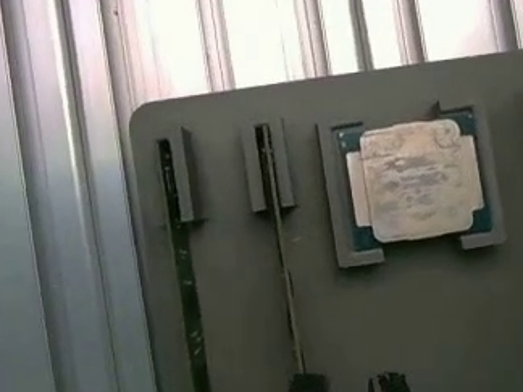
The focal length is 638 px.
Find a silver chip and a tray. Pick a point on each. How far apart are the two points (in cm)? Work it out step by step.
Silver chip: pixel (415, 181), depth ≈ 23.7 cm
Tray: pixel (439, 342), depth ≈ 24.8 cm
Difference across the image ≈ 6.4 cm
Depth difference = 24.8 - 23.7 = 1.1 cm
Straight-line distance = √(difference across the image² + depth difference²) = √(6.4² + 1.1²) = 6.5 cm
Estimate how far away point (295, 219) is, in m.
0.25
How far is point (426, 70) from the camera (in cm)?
25.4
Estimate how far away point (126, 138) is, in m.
0.26
